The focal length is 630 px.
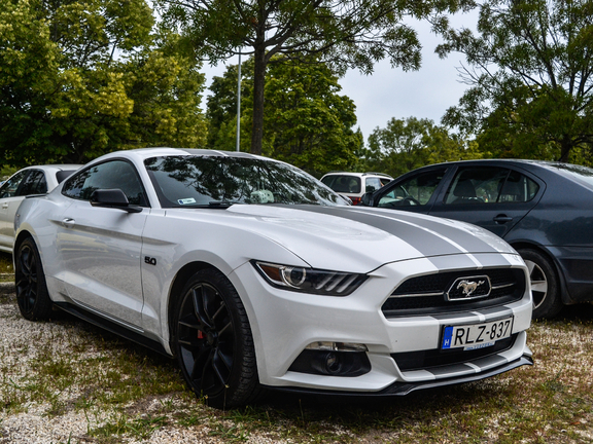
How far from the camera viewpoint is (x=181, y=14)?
37.1ft

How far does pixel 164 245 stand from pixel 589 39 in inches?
453

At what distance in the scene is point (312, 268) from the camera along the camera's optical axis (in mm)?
3022

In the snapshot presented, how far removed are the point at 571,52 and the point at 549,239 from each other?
8720mm

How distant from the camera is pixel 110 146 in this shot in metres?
23.3

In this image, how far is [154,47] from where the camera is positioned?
85.7 feet

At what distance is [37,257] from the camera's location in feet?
17.8

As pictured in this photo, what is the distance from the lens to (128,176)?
15.0 feet

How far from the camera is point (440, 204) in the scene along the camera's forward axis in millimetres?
6715

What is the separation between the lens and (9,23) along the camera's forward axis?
18.2 meters

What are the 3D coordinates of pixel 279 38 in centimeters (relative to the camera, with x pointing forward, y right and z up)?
(1134, -31, 331)

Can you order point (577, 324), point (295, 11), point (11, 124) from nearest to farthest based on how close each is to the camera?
1. point (577, 324)
2. point (295, 11)
3. point (11, 124)

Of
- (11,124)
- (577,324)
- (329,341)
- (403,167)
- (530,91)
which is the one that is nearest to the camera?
(329,341)

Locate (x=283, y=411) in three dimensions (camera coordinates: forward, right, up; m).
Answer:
(3.42, -0.07, -1.03)

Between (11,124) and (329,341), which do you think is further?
(11,124)

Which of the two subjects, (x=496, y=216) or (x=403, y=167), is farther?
(x=403, y=167)

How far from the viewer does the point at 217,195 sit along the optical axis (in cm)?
419

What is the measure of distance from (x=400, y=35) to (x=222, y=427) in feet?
34.1

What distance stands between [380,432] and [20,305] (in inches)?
155

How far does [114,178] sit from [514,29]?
470 inches

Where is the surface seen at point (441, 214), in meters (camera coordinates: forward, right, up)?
(6.61, 1.51, 0.08)

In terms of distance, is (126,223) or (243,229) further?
(126,223)

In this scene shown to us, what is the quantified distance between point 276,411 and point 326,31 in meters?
8.93
